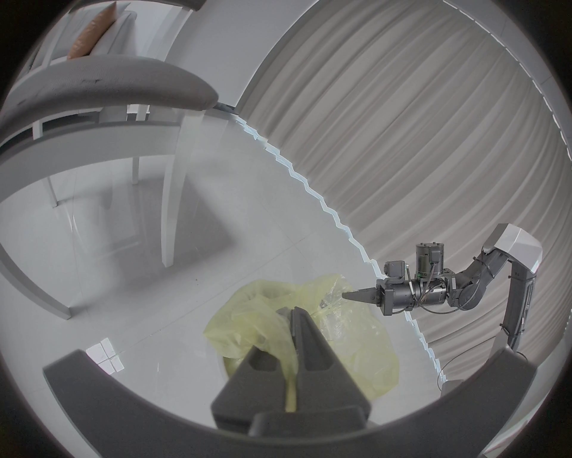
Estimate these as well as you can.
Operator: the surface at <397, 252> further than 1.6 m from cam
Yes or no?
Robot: no
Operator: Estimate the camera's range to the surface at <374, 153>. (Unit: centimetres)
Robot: That's 102.3 cm.
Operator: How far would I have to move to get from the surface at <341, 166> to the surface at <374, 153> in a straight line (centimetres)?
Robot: Just about 28.7 cm.
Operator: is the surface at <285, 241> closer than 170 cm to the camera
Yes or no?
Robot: yes
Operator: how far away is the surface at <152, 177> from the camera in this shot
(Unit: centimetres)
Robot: Depth: 48.4 cm.
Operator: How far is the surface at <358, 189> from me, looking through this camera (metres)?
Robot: The surface at <358, 189> sits about 1.183 m away.
